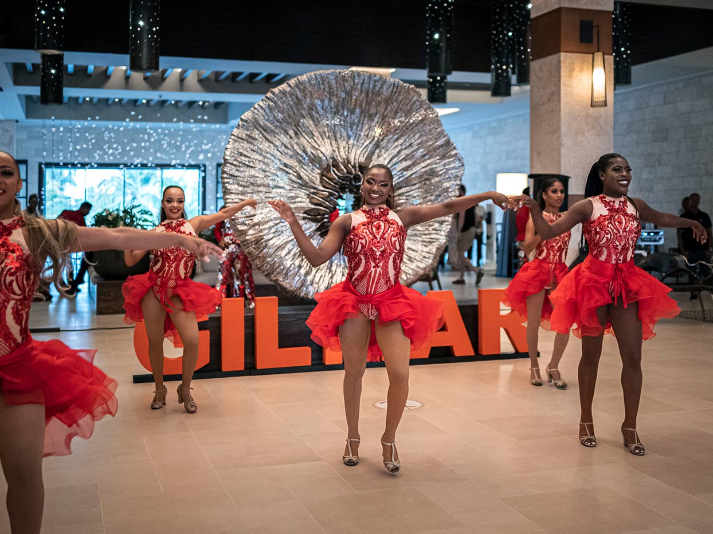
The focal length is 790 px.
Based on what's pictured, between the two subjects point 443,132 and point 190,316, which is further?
point 443,132

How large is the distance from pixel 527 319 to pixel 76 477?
3762 millimetres

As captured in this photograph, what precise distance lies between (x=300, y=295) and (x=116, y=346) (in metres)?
2.13

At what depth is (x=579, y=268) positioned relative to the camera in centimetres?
439

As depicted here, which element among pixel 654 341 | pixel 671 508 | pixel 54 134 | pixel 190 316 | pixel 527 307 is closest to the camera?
pixel 671 508

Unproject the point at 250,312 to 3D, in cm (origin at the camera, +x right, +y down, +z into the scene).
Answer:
(-90, 39, 673)

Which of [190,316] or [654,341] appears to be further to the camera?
[654,341]

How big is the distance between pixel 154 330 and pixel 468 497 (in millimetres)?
2515

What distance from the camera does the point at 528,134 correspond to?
19.9 meters

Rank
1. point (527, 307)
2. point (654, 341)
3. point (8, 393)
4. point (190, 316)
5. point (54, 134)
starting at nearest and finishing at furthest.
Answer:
point (8, 393)
point (190, 316)
point (527, 307)
point (654, 341)
point (54, 134)

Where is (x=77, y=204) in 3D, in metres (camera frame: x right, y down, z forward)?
(-6.64, -1.48, 18.66)

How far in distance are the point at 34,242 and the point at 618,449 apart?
3.26m

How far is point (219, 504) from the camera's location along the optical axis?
3499mm

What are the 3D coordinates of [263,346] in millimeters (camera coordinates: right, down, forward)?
(-762, 652, 6447)

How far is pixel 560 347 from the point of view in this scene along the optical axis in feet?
19.9

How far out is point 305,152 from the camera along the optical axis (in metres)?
6.78

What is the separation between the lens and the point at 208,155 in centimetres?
2171

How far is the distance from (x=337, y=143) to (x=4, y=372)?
474 centimetres

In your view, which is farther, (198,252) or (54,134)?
(54,134)

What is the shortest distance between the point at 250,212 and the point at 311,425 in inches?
92.7

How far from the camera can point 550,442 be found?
449 centimetres

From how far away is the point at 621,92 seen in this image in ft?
54.8

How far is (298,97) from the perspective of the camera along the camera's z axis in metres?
6.74
